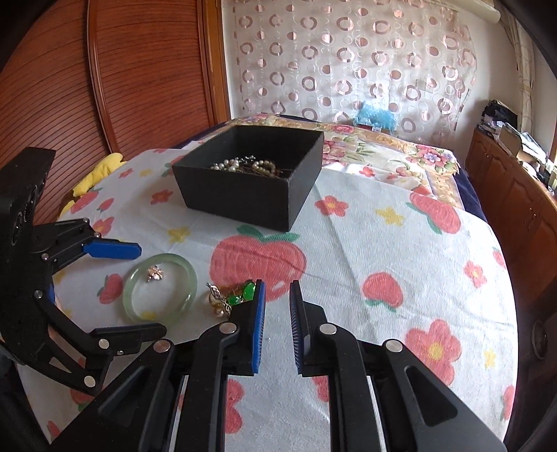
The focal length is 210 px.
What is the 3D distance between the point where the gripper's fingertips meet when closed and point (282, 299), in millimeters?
24

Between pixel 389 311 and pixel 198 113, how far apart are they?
1.36m

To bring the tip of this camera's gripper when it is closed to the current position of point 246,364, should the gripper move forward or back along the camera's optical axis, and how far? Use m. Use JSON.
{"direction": "back", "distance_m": 0.065}

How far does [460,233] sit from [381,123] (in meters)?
1.79

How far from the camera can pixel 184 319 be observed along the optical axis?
0.14m

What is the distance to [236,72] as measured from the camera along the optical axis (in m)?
1.74

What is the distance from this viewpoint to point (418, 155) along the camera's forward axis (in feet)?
3.10

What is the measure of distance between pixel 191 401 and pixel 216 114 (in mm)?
1513

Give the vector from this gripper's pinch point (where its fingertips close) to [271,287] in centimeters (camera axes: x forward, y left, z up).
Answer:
(2.9, 0.6, -0.3)

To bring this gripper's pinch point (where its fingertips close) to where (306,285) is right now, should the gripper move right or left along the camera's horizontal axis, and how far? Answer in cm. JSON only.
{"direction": "right", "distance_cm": 2.1}

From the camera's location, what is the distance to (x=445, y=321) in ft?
0.40

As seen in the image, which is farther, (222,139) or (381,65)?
(381,65)

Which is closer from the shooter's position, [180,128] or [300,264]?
[300,264]

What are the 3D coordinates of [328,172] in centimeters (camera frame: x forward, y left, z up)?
(27.2, -6.7, 8.2)

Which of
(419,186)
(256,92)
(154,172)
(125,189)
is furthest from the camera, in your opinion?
(256,92)

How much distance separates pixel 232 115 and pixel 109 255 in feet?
7.97

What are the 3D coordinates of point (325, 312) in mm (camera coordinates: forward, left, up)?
(141, -34, -55)

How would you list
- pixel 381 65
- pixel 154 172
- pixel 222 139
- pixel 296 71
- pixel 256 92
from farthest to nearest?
1. pixel 256 92
2. pixel 296 71
3. pixel 381 65
4. pixel 154 172
5. pixel 222 139

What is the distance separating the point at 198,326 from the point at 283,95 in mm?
2190

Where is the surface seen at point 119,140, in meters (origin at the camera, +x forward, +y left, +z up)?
(0.688, 0.700, 0.413)

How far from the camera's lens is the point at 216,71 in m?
1.64

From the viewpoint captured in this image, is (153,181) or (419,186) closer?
(153,181)

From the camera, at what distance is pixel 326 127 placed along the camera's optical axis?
118.3 cm

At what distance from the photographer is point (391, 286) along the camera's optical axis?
15.0cm

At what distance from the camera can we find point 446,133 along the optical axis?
131.0 centimetres

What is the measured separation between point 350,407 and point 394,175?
87.8 cm

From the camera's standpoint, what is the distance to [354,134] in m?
1.11
